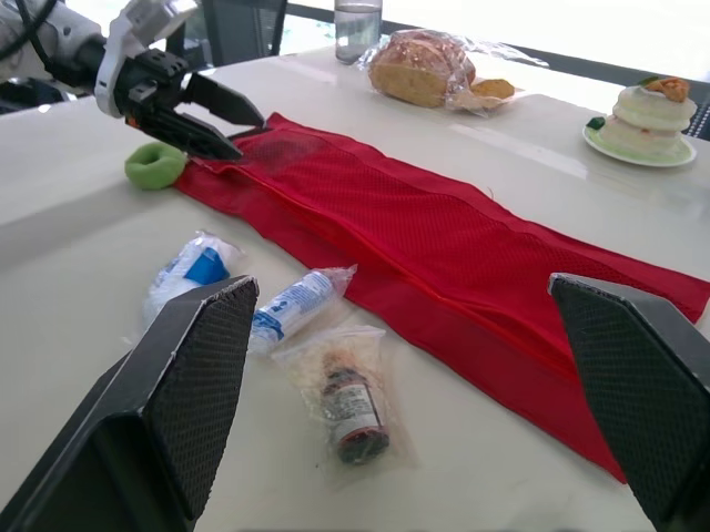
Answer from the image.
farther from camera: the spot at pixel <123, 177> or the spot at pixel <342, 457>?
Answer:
spot at pixel <123, 177>
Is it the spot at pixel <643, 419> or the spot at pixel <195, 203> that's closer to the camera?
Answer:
spot at pixel <643, 419>
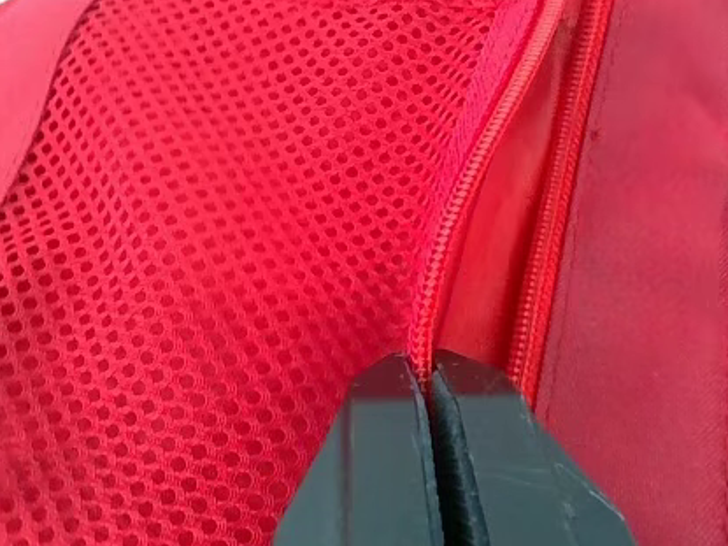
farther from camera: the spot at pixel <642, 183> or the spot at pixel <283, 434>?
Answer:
spot at pixel <642, 183>
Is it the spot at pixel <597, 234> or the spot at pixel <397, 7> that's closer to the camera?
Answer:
spot at pixel <597, 234>
